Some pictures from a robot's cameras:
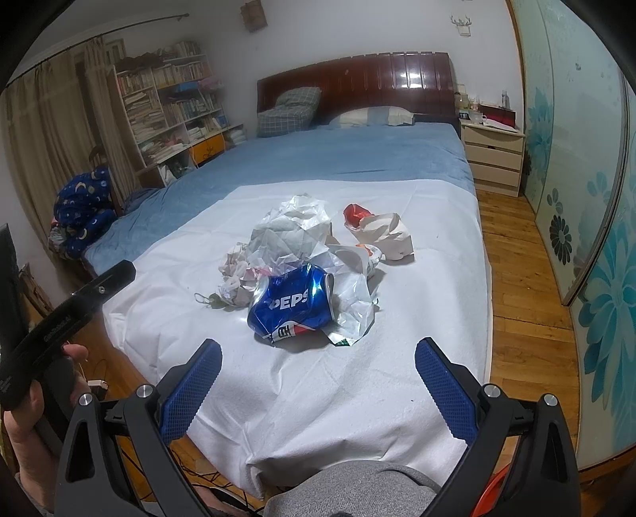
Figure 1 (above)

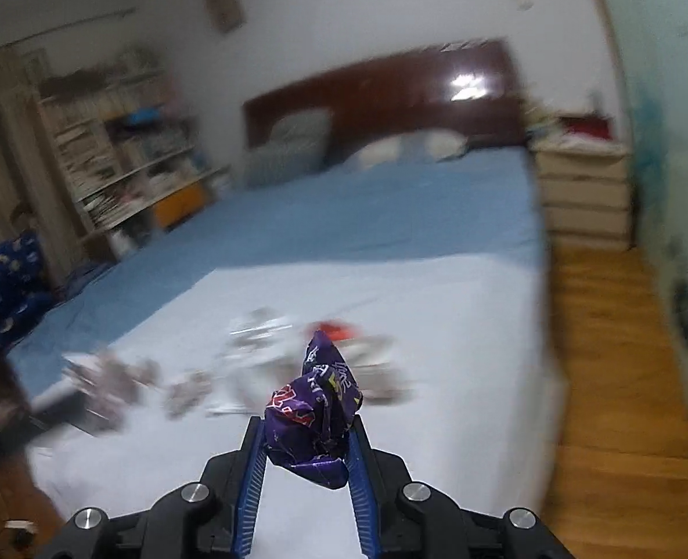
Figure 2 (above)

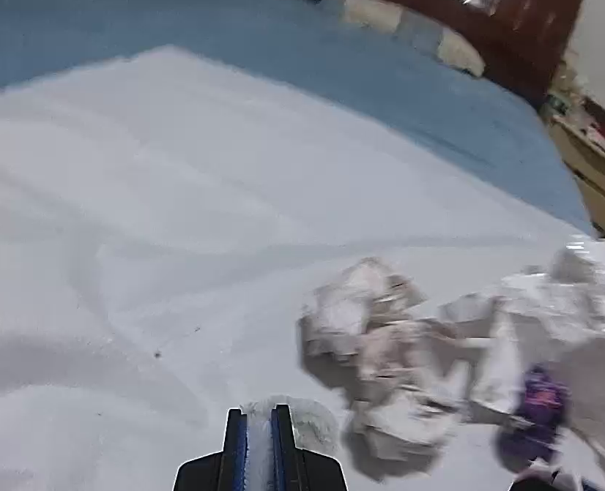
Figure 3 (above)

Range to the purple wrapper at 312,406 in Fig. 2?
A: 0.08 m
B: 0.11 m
B

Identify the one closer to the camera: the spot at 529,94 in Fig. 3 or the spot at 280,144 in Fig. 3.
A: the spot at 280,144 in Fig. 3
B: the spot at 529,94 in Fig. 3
A

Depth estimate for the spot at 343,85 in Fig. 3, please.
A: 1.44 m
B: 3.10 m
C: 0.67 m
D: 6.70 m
C

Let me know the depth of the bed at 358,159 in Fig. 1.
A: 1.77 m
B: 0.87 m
B

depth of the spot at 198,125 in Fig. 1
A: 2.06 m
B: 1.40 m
A

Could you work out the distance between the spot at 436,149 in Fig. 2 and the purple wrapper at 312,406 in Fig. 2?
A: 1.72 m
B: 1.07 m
A

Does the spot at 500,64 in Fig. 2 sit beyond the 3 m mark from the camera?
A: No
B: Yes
A

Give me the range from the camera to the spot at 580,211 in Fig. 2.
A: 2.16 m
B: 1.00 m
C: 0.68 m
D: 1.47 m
D

